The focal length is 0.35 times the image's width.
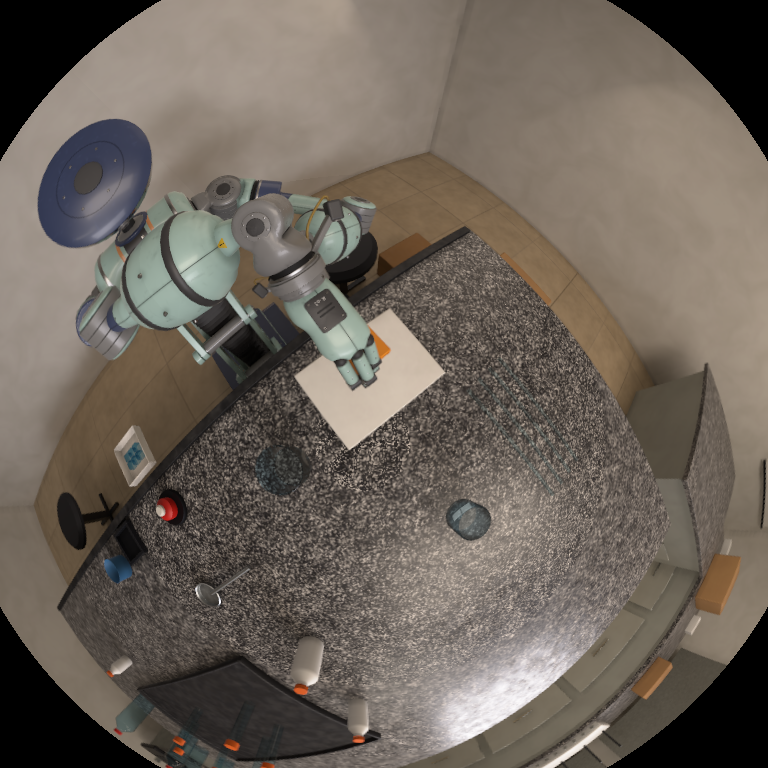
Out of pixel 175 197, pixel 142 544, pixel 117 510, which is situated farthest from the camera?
pixel 117 510

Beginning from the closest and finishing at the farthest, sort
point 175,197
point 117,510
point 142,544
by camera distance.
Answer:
point 175,197 < point 142,544 < point 117,510

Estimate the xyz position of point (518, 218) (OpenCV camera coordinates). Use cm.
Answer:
(135.2, -166.3, 209.6)

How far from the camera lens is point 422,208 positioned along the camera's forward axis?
198.3 cm

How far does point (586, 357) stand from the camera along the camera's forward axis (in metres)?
0.811

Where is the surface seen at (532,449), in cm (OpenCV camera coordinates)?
(45.5, 20.1, 71.7)

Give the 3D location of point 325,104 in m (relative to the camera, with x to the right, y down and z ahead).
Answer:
(-0.425, -2.028, 1.143)

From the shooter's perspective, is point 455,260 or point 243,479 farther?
point 455,260

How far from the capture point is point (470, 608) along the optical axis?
59.0 centimetres

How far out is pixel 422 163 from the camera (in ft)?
7.147

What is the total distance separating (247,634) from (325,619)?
29.6 cm

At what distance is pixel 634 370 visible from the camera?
1.847 m

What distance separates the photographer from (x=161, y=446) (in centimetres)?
138.1

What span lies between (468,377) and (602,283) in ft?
7.755

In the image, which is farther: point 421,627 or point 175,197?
point 421,627

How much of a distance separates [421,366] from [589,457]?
27.31 inches

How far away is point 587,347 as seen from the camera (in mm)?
1825

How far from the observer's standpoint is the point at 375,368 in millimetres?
355

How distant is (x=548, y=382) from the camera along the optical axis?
30.33 inches

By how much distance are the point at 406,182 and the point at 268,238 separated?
103.18 inches

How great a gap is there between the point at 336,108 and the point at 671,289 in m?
3.067

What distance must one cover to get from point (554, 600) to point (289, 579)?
2.993ft
